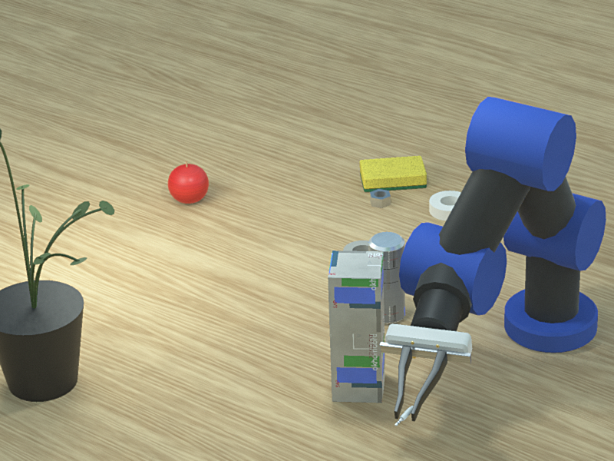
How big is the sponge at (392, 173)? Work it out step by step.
Real span ≈ 10.9 cm
Edge pixels: (361, 176), (425, 171)
Span in the image = √((425 − 361)² + (176 − 171)²) = 64 px
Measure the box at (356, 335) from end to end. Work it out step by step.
Real span ≈ 21.7 cm
Edge pixels: (355, 251), (357, 401)
Span in the image = √((357 − 355)² + (401 − 251)²) = 150 px
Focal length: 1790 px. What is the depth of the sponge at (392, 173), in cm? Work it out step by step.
Distance from the camera = focal length × real span ÷ span in the image = 1790 × 10.9 ÷ 64 = 304.9 cm
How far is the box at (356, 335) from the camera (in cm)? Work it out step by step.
Distance from the camera = focal length × real span ÷ span in the image = 1790 × 21.7 ÷ 150 = 259.0 cm
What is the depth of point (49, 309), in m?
2.509
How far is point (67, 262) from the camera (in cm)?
286.3
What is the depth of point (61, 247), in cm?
290.3
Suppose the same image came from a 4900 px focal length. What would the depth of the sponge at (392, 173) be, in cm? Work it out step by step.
Distance from the camera = focal length × real span ÷ span in the image = 4900 × 10.9 ÷ 64 = 834.5 cm
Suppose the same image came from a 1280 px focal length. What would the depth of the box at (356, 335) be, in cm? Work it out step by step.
Distance from the camera = focal length × real span ÷ span in the image = 1280 × 21.7 ÷ 150 = 185.2 cm
